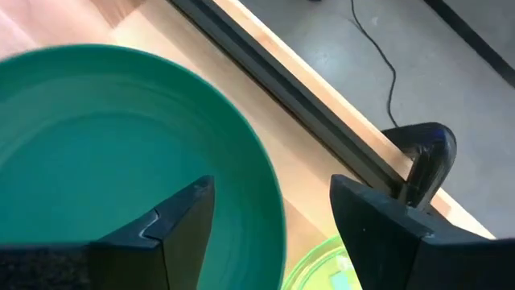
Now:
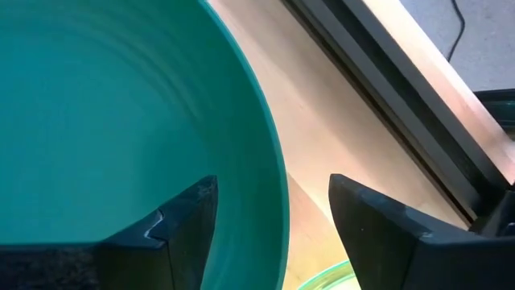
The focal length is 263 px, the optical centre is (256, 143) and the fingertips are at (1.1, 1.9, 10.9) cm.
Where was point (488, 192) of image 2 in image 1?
[393, 185]
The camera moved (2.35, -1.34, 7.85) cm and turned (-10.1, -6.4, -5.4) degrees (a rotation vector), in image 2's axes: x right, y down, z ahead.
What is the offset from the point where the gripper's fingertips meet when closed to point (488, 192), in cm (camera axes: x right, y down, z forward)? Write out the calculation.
Same point in image 1: (393, 185)
Lens distortion: small
Corrected for the turn = (393, 185) rotated by (10.1, 6.4, 5.4) degrees = (427, 154)
Shift in x = 427 - 488 = -61 px
Pixels from centre = 427 - 256 = 171 px
Depth = (focal length * move right - pixels from centre * move ahead) / shift = (263 * 2.35 - 171 * 7.85) / (-61) = (618.05 - 1342.35) / (-61) = -724.3 / (-61) = 11.9 cm
Right of the camera ~ 10.7 cm
Down from the camera ~ 2.2 cm
From the fingertips = (right, down, depth) - fingertips = (10.7, 2.2, 11.9) - (1.1, 1.9, 10.9) = (9.6, 0.3, 1.0) cm
Between the fingers? no
